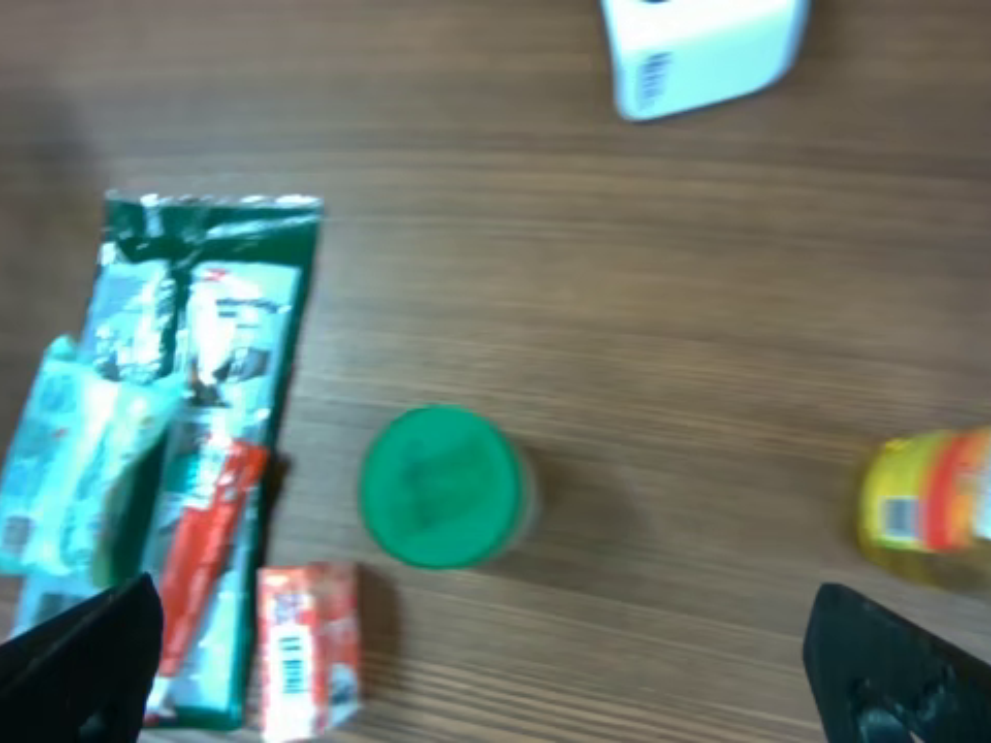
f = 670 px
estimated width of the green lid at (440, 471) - 7 cm
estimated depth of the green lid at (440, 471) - 26 cm
